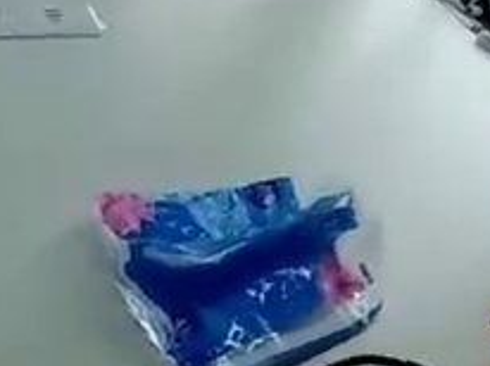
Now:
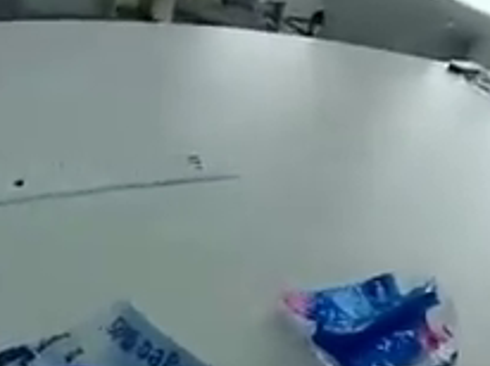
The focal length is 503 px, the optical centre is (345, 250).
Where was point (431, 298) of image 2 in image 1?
[345, 217]
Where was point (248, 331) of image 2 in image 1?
[41, 251]
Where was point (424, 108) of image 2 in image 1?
[369, 3]
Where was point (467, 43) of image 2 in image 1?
out of view
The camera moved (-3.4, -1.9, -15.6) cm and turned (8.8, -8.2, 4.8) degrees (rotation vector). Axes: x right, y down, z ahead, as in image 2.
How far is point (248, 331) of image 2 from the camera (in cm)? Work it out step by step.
Same point in image 1: (41, 251)
Lens distortion: too large to triangulate
Depth by eye ≈ 36.8 cm
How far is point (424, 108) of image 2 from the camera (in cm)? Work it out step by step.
Same point in image 1: (369, 3)
Lens distortion: too large to triangulate
Depth by eye ≈ 101.8 cm
